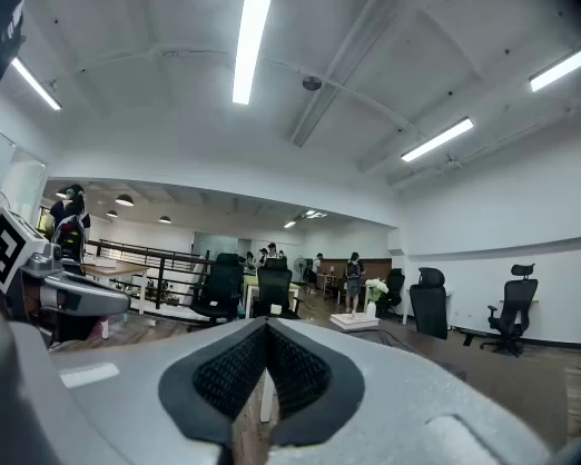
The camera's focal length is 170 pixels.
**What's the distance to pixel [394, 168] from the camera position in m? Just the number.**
3.32

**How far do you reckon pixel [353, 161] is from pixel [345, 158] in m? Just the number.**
0.21

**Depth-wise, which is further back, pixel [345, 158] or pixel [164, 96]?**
pixel [345, 158]

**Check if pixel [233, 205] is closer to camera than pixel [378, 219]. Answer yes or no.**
No

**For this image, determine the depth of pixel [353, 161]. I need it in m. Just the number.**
3.53

